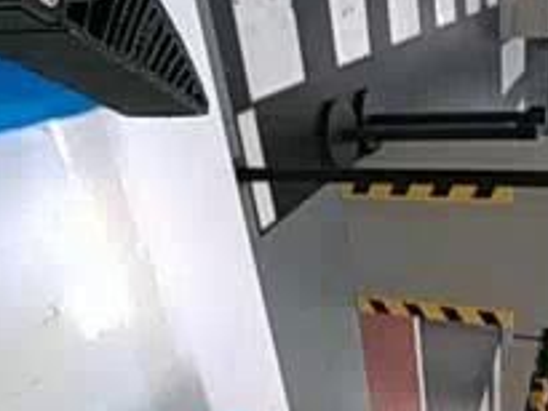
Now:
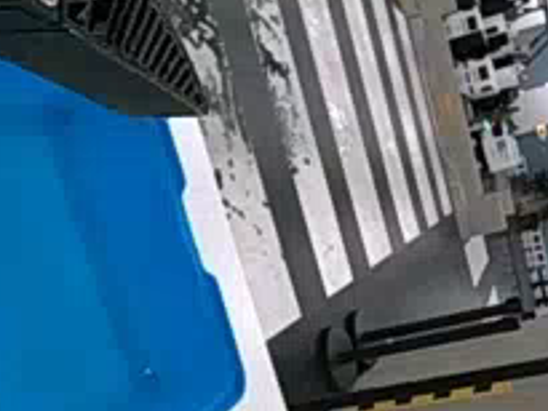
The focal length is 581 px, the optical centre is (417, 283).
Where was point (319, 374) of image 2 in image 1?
[315, 148]
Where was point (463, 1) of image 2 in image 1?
out of view
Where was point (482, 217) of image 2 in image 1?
[529, 17]
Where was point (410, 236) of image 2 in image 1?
[444, 19]
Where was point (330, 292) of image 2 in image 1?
[341, 60]
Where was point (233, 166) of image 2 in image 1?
out of view
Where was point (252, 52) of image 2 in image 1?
out of view
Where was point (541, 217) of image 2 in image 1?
out of view
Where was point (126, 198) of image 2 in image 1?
out of view
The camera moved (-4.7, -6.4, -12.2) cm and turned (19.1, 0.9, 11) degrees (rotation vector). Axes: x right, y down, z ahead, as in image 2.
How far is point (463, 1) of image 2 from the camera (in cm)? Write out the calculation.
Same point in image 1: out of view, so can't triangulate
Estimated depth ≈ 888.1 cm
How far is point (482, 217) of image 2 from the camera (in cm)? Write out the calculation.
Same point in image 1: (529, 17)
Lens distortion: small
Without the rotation = (529, 17) rotated by (-19.1, -0.9, -11) degrees = (480, 213)
Disparity in y = 213 − 217 = -4 px, too small to triangulate
Estimated depth ≈ 747.9 cm
